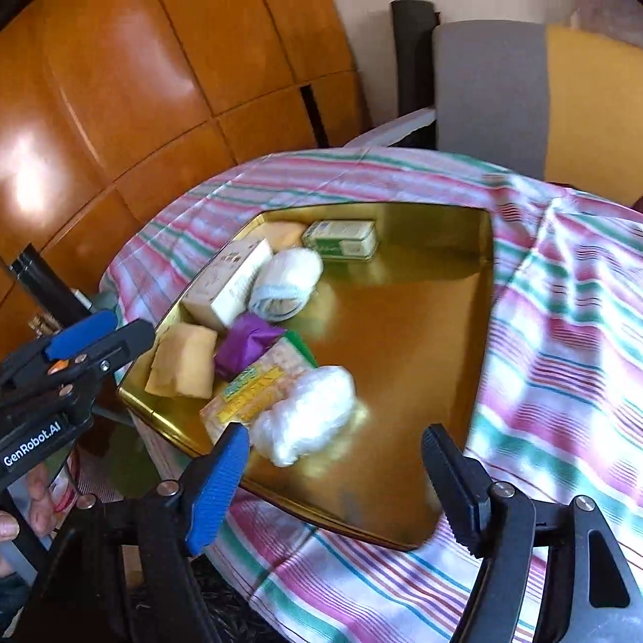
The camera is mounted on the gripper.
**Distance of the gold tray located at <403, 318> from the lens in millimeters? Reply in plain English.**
Close to 254 mm.

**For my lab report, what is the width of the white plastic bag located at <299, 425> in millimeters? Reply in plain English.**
I'd say 38 mm.

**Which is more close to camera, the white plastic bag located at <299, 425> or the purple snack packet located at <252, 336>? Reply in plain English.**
The white plastic bag sits closer.

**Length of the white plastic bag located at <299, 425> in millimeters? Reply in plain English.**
Around 75 mm long.

